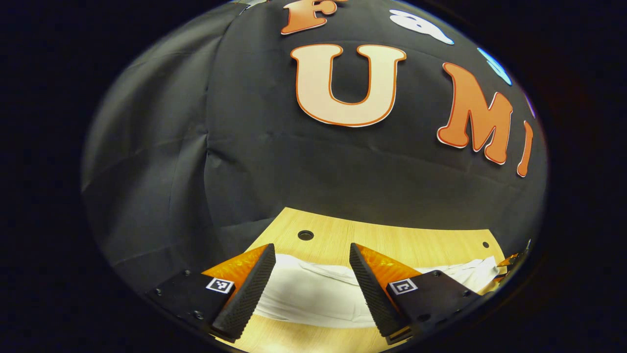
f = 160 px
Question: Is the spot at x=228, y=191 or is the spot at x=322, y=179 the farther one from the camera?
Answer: spot at x=228, y=191

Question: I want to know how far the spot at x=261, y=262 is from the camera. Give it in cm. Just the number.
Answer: 10.4

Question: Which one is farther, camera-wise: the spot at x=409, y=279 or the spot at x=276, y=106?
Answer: spot at x=276, y=106

